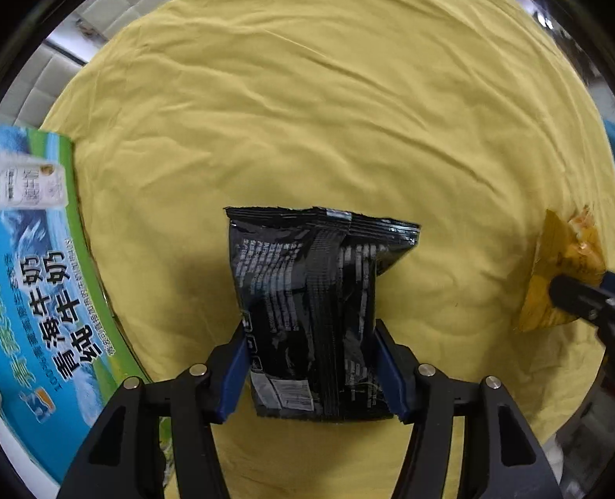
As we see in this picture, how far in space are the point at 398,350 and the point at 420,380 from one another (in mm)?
20

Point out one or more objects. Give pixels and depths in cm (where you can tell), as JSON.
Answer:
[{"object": "box", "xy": [38, 276]}, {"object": "black packet", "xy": [311, 302], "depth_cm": 8.9}]

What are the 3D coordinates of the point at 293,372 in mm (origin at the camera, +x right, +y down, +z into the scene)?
(-7, 54, 96)

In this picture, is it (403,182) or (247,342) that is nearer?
(247,342)

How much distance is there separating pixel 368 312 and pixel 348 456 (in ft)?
0.451

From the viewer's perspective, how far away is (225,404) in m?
0.059

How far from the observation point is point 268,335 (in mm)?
92

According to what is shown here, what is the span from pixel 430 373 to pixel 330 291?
1.87 inches

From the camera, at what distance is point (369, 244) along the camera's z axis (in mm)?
80

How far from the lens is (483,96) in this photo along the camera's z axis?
10.2 cm

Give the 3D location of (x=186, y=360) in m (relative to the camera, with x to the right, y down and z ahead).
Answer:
(-0.083, 0.075, 0.134)

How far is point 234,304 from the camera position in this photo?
0.130 metres

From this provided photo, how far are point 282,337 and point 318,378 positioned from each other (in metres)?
0.028

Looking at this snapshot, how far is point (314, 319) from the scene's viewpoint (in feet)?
0.296

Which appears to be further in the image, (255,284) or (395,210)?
(395,210)

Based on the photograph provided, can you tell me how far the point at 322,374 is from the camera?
3.82 inches

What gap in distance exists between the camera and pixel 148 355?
0.137 metres

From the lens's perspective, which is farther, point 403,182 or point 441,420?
point 403,182
